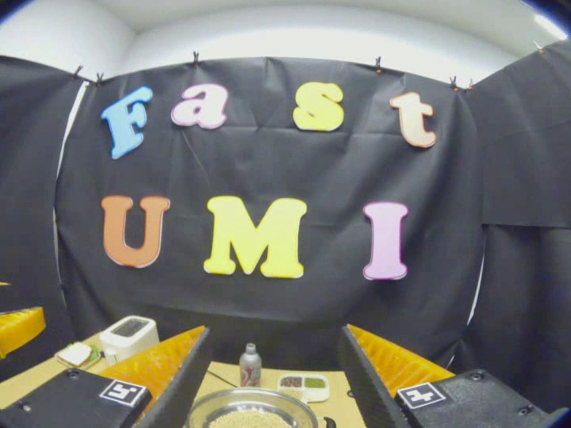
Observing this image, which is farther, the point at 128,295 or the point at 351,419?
the point at 128,295

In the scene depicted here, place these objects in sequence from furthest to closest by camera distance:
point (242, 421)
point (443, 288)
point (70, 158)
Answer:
1. point (70, 158)
2. point (443, 288)
3. point (242, 421)

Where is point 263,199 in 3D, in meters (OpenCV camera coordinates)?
(-0.078, -0.060, 0.917)

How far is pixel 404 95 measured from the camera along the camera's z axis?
3.099 feet

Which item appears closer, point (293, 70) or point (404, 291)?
point (404, 291)

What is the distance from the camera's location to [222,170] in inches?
36.39

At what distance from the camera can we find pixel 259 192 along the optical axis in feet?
3.02

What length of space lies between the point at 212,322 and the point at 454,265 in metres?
0.95

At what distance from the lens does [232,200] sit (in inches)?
35.75

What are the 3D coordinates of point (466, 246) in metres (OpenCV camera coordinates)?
(0.705, 0.123, 0.800)

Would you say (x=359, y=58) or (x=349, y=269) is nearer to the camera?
(x=349, y=269)

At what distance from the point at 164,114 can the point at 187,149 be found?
0.26 metres

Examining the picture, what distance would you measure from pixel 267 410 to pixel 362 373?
1.962ft

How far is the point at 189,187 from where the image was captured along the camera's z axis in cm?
90.9

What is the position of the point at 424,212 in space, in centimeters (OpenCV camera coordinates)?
(51.0, -1.7, 83.9)

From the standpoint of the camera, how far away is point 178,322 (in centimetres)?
83.8

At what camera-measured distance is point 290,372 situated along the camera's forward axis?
2.339ft

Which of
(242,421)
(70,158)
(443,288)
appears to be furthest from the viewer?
(70,158)

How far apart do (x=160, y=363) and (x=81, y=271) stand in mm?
1161

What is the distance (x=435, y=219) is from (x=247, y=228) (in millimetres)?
703

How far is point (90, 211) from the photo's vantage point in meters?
0.89

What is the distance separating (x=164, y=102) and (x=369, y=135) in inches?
35.43

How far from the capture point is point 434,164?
33.93 inches
